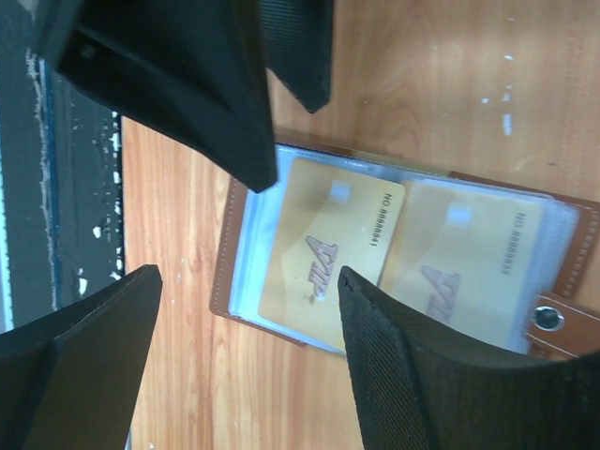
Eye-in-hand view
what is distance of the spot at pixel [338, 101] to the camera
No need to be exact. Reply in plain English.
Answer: Around 20 cm.
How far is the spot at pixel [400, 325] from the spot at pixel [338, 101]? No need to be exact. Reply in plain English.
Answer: My estimate is 13 cm.
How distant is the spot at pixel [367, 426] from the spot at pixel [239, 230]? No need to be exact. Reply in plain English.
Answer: I'd say 13 cm.
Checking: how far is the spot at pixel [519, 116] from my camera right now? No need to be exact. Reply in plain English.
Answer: About 17 cm from the camera.
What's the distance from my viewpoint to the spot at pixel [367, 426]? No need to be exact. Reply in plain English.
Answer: The spot at pixel [367, 426] sits about 11 cm away.
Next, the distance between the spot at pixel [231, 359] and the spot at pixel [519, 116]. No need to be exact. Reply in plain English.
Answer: It comes to 19 cm.
